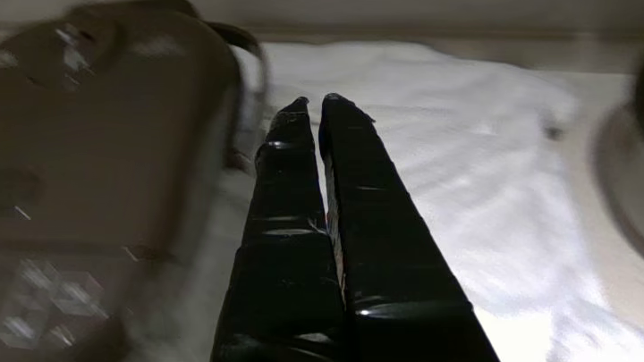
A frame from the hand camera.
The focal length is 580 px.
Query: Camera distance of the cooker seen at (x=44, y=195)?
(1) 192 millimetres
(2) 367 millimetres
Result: (2) 367 millimetres
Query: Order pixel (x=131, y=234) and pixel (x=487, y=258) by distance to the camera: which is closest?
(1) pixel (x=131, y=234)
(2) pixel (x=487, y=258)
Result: (1) pixel (x=131, y=234)
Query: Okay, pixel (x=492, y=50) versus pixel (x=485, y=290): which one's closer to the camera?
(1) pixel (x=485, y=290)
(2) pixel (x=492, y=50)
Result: (1) pixel (x=485, y=290)
